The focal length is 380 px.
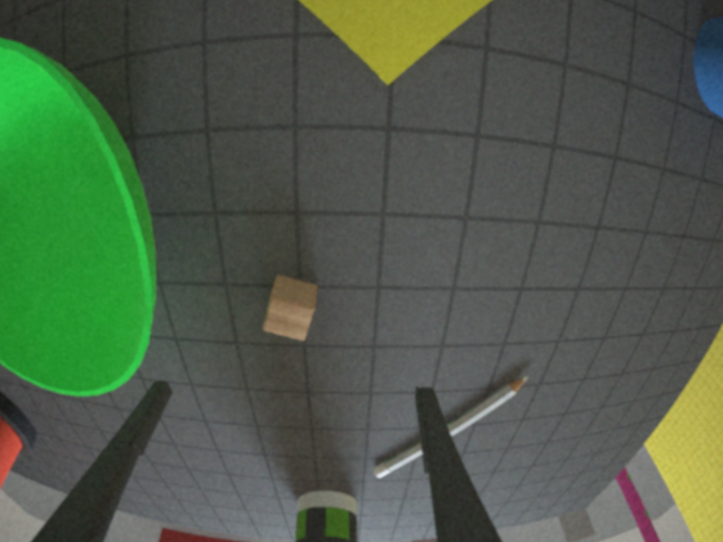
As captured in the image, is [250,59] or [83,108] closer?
[83,108]

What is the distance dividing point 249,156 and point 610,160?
165mm

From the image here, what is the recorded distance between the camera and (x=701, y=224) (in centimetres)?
16.3

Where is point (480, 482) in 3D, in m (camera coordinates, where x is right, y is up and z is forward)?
(0.103, -0.185, 0.282)

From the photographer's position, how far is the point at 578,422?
0.25 metres

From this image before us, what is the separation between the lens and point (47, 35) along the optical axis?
0.348 feet

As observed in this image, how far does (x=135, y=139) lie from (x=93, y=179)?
30 mm

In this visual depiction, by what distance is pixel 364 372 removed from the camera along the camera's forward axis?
206mm

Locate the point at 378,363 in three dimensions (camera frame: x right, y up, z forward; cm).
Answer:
(0.9, -5.1, 20.2)

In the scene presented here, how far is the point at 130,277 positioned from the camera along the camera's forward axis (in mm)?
154

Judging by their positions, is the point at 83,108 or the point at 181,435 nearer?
the point at 83,108

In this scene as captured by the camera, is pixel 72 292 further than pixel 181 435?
No

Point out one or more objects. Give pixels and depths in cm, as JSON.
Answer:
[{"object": "cube", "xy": [290, 308], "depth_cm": 15.8}, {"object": "pencil", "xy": [454, 425], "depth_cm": 22.5}, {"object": "bottle", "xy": [326, 537], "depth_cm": 23.9}, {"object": "bowl", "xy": [47, 223], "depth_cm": 14.9}]

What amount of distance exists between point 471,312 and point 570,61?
5.15 inches

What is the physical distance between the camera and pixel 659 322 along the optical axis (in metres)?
0.20

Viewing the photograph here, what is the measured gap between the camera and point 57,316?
6.31 inches

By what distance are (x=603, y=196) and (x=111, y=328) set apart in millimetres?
252

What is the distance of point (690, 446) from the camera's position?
34.6 centimetres
